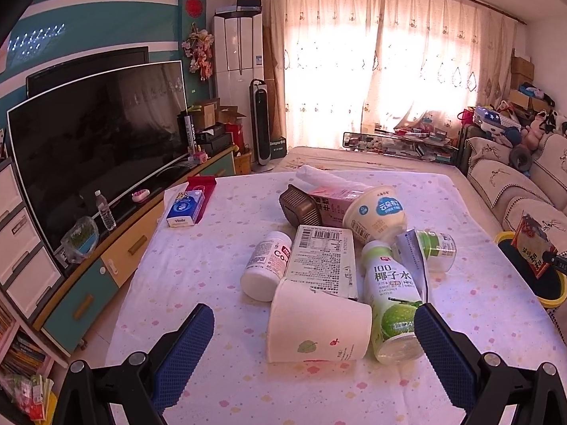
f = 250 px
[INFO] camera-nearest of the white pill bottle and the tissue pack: The white pill bottle.
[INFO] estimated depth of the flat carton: 286mm.
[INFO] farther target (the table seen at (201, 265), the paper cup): The table.
